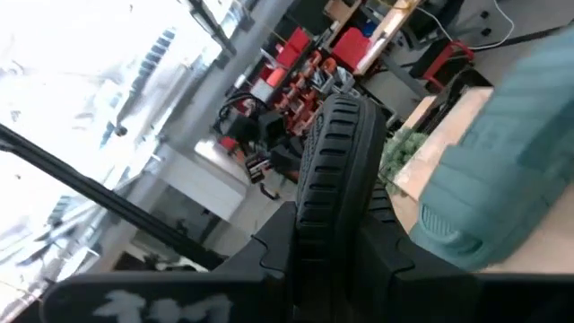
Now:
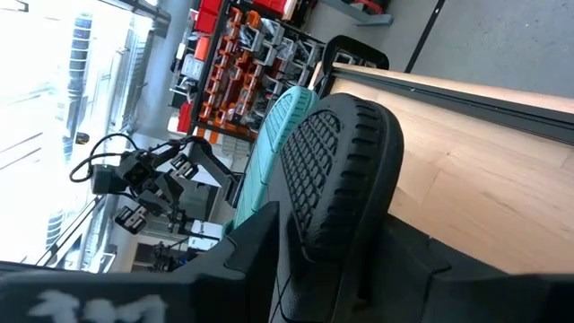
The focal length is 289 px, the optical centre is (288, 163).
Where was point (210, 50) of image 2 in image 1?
[283, 80]
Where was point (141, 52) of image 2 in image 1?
[200, 74]
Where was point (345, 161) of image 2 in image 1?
moved
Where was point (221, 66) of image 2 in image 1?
[287, 97]
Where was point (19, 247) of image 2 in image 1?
[22, 213]
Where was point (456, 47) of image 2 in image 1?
hidden
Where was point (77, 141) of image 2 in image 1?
[116, 131]
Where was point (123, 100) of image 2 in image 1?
[169, 110]
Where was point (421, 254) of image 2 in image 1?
on the gripper
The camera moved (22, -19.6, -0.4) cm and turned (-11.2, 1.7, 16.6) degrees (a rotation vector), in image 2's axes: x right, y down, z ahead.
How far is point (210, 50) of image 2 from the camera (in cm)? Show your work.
Match in image 1: (283, 80)
Lens distortion: small
Without the rotation = (283, 80) rotated by (11.2, -1.7, -16.6) degrees = (240, 22)
Disparity in x = 240 − 210 = 30 px
Pixels from centre = 240 − 288 = -48 px
Depth = (focal length × move right − pixels from centre × move ahead) ÷ disparity = (289 × 22 − (-48) × (-0.4)) ÷ 30 = (6358 − 19.2) ÷ 30 = 6338.8 ÷ 30 = 211.3 cm
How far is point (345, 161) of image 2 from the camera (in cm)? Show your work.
Match in image 1: it moved, so can't triangulate
Depth ≈ 8.6 cm
